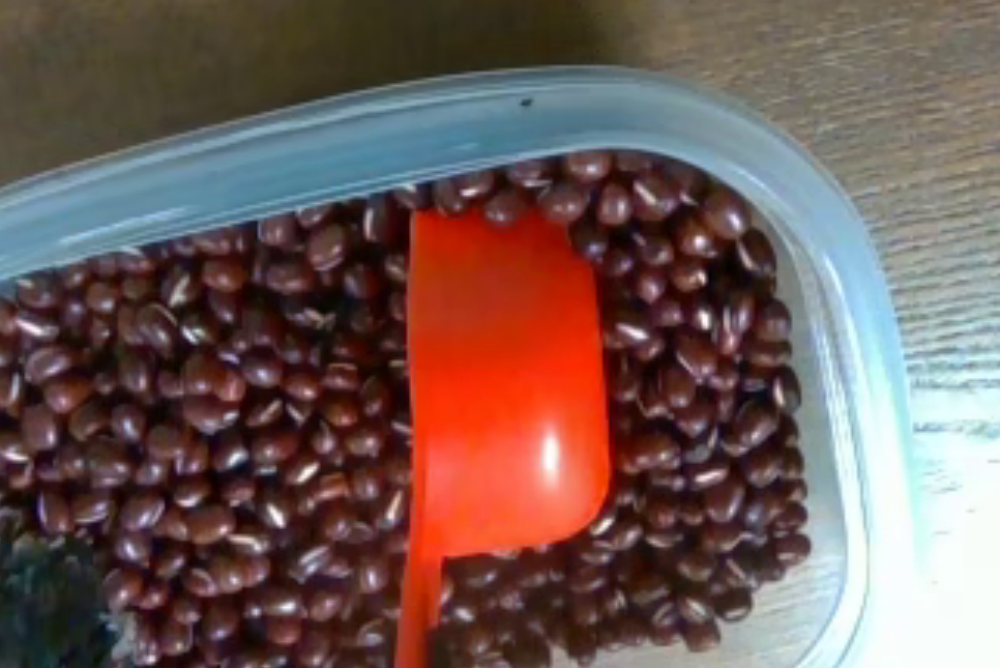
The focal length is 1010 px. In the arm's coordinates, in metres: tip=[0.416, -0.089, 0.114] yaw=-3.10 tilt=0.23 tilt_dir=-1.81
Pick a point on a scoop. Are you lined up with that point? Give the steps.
Scoop: at (507, 399)
Spot straight below the gripper: (584, 390)
Offset right in the image ~ -0.011 m
Offset up in the image ~ 0.000 m
Image right, in the arm's axes = (cos(yaw), sin(yaw)) = (cos(-3.10), sin(-3.10)) = (-0.999, -0.042)
Image up, in the arm's axes = (-sin(yaw), cos(yaw)) = (0.042, -0.999)
Move = offset right * image right + offset up * image up = -0.011 * (-0.999, -0.042) + 0.000 * (0.042, -0.999) = (0.011, 0.000) m
Target = tip + move = (0.416, -0.089) + (0.011, 0.000) = (0.427, -0.089) m
Distance to move = sqrt(0.011**2 + 0.000**2) = 0.011 m
Lined up (within 0.02 m)? 0.011 < 0.02, so yes
